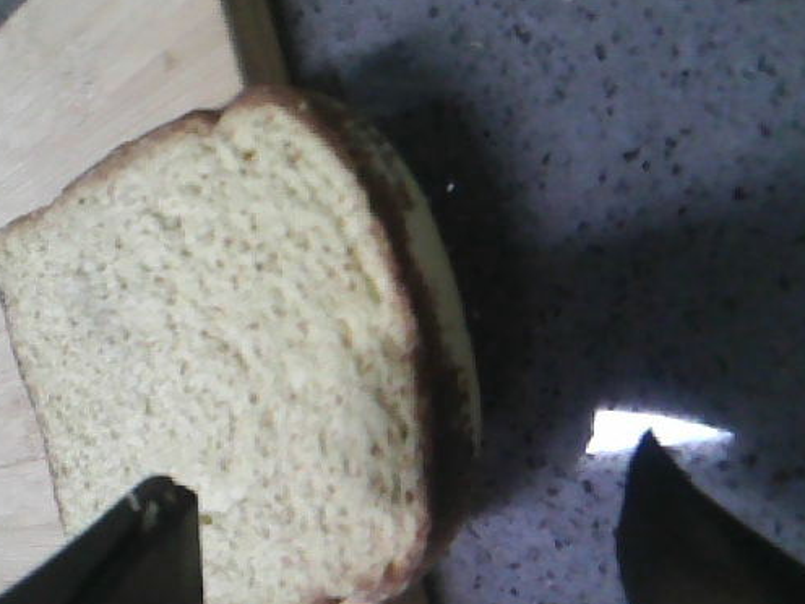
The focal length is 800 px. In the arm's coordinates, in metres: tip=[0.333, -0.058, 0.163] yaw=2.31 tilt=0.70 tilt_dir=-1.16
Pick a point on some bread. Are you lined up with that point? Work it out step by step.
Bread: pixel (223, 346)
Where the gripper would land if lowered straight down: (584, 432)
Error right in the picture: about -0.069 m
Error up in the picture: about 0.017 m
Picture right, in the arm's axes = (cos(yaw), sin(yaw)) = (cos(2.31), sin(2.31)) = (-0.674, 0.739)
Picture up, in the arm's axes = (-sin(yaw), cos(yaw)) = (-0.739, -0.674)
Move = error right * picture right + error up * picture up = -0.069 * (-0.674, 0.739) + 0.017 * (-0.739, -0.674) = (0.034, -0.062) m
Target = tip + move = (0.333, -0.058) + (0.034, -0.062) = (0.367, -0.120) m
Distance to move = sqrt(0.034^2 + (-0.062)^2) = 0.071 m
Lined up (within 0.02 m)? 0.071 >= 0.02, so no
